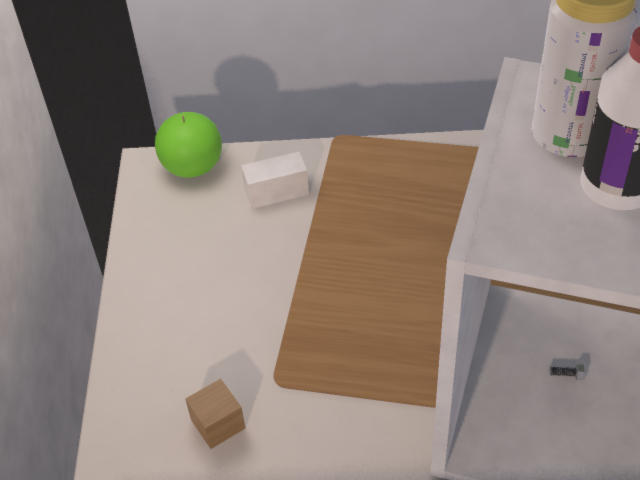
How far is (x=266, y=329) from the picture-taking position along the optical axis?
1120mm

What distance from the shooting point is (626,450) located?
0.984 meters

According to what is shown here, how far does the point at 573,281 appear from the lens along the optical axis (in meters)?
0.723

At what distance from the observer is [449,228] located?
1.202 metres

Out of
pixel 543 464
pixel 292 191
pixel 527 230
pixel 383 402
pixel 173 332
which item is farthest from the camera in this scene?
pixel 292 191

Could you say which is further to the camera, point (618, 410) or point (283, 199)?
point (283, 199)

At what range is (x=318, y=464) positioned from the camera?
3.304 ft

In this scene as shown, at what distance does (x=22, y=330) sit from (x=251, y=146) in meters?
0.378

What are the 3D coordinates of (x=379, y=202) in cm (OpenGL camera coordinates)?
(7.3, 4.6, -123.6)

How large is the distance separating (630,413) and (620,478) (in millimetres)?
75

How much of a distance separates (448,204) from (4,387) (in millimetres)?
555

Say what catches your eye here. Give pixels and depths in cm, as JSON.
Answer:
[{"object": "bolt", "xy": [569, 371], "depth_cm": 103.3}]

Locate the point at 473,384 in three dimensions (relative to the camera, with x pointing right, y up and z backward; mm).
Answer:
(159, -150, -1041)

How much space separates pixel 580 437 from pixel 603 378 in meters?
0.077

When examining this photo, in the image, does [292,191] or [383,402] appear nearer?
[383,402]

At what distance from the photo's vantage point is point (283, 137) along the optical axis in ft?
5.460

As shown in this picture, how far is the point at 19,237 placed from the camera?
114.5cm

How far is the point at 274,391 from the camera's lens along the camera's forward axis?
1.066 metres
